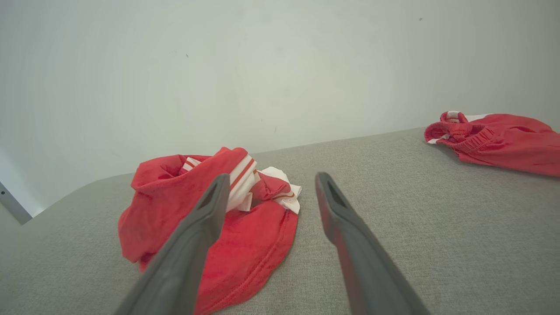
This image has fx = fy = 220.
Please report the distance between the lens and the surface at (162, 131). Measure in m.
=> That's 0.680 meters.
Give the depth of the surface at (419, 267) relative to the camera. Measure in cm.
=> Roughly 18.8 centimeters.
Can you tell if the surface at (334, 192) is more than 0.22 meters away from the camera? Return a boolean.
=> false
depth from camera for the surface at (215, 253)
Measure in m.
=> 0.206 meters.
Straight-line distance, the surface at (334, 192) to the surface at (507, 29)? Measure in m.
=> I get 0.708 meters.
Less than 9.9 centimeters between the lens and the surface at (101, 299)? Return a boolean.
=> false
